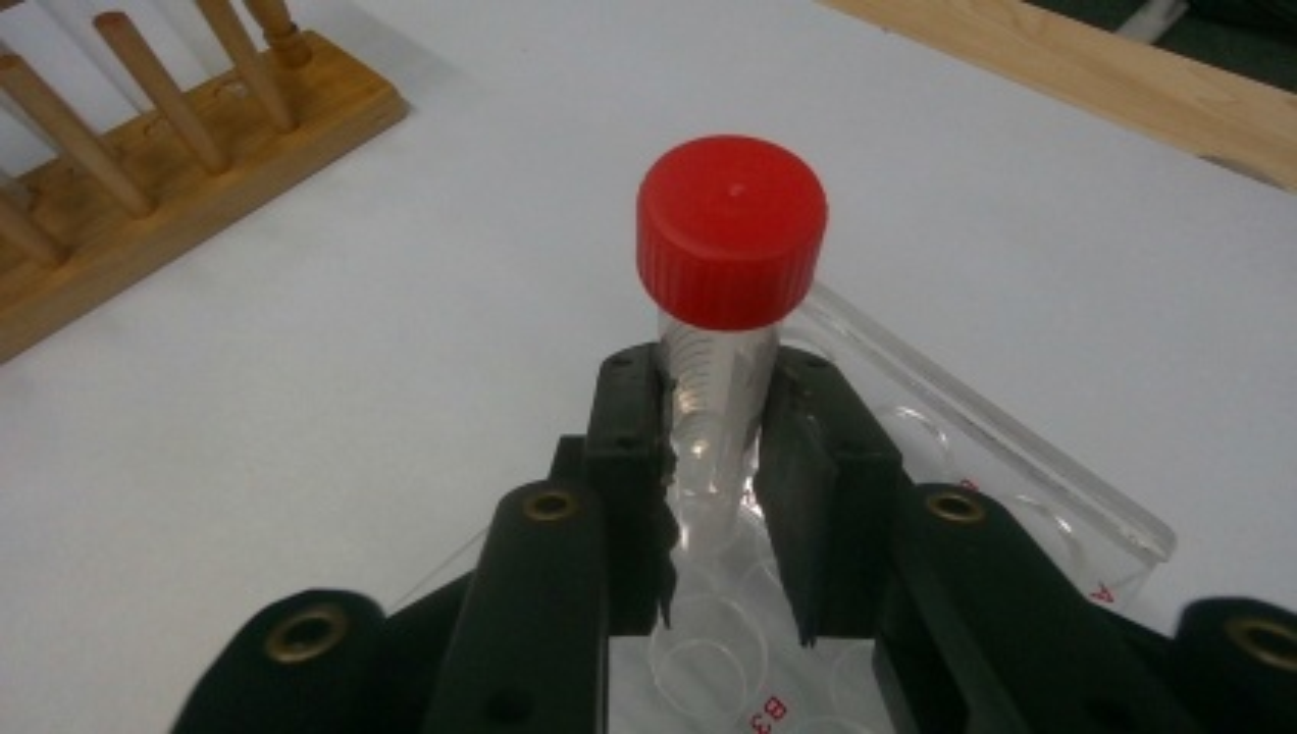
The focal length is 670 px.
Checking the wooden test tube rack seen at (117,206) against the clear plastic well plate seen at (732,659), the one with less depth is the clear plastic well plate.
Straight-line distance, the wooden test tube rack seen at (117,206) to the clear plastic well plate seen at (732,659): 26.0 cm.
